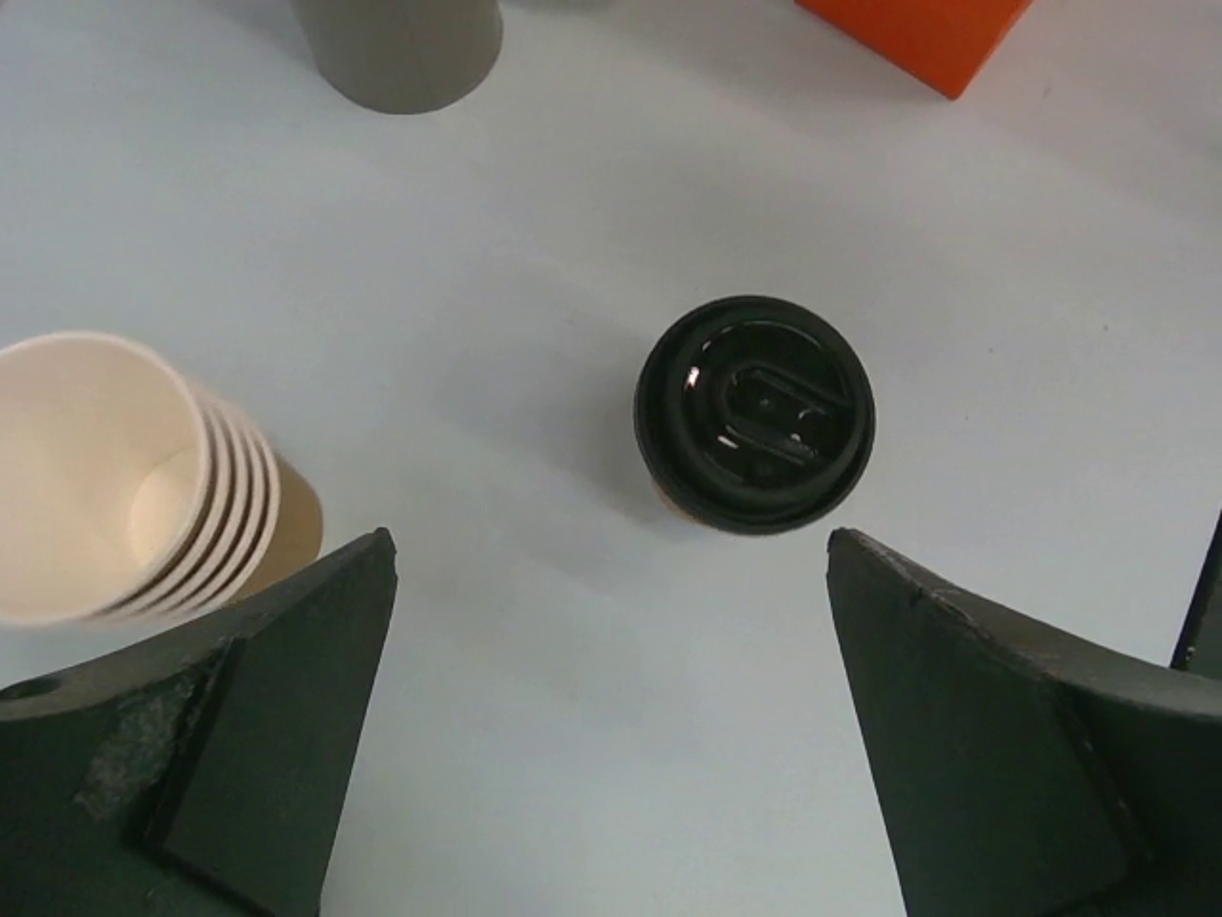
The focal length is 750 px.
gripper aperture needed for the glossy round black plastic lid?
Answer:
83 mm.
Estimate the camera's range to the grey holder at pixel 396,56.
Answer:
361 mm.
